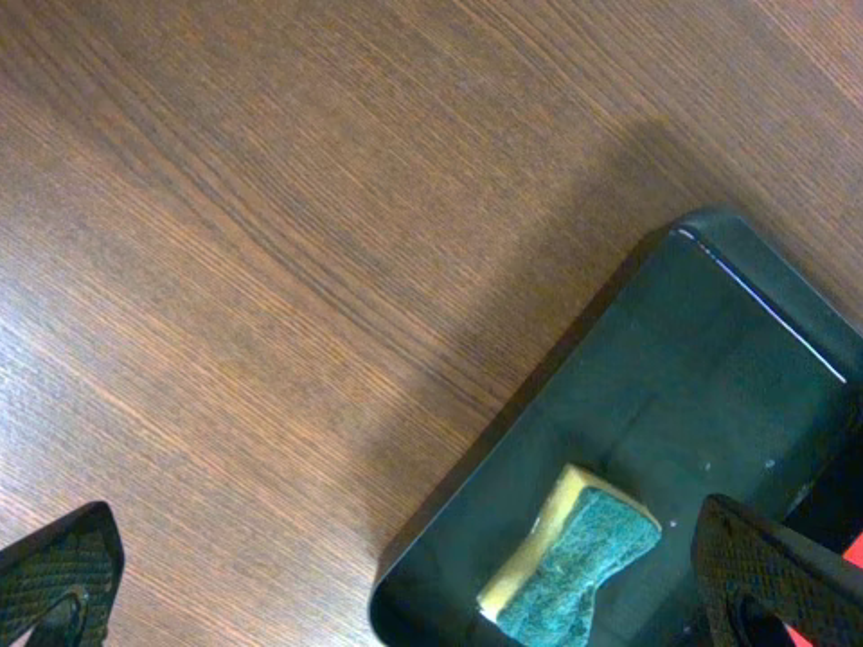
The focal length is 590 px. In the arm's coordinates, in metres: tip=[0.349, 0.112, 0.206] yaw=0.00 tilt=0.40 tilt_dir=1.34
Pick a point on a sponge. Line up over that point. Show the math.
Sponge: pixel (596, 531)
Going straight down, the gripper lands at: (371, 359)
Gap right in the image: about 0.115 m
Gap up in the image: about -0.085 m
Image right, in the arm's axes = (cos(yaw), sin(yaw)) = (cos(0.00), sin(0.00)) = (1.000, 0.000)
Image up, in the arm's axes = (-sin(yaw), cos(yaw)) = (0.000, 1.000)
Move = gap right * image right + gap up * image up = 0.115 * (1.000, 0.000) + (-0.085) * (0.000, 1.000) = (0.115, -0.085) m
New position = tip + move = (0.349, 0.112) + (0.115, -0.085) = (0.464, 0.027) m
Length of the move = sqrt(0.115^2 + (-0.085)^2) = 0.143 m
Lined up before moving (within 0.02 m)? 0.143 >= 0.02, so no
